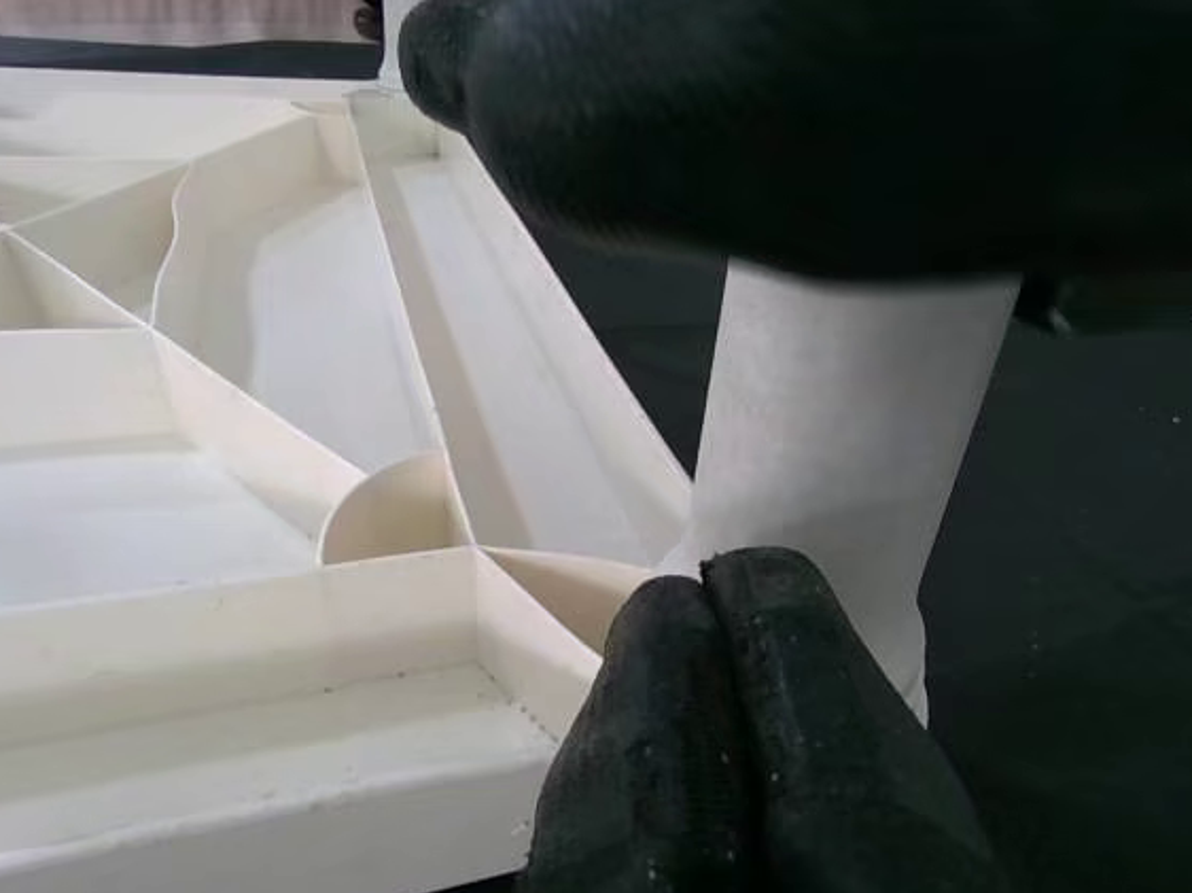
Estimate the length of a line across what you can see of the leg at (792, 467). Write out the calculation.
True size ~ 3.2 cm
Edges: (701, 449), (946, 499)
Size in pixels = sqrt((946 - 701)**2 + (499 - 449)**2) = 250 px
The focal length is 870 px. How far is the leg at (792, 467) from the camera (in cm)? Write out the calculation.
Depth = focal length * true size / size in pixels = 870 * 3.2 / 250 = 11.1 cm
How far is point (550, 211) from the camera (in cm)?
6.6
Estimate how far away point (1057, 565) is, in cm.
26.7
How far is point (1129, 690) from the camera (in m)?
0.225
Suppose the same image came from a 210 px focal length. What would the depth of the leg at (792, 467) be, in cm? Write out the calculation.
Depth = focal length * true size / size in pixels = 210 * 3.2 / 250 = 2.7 cm
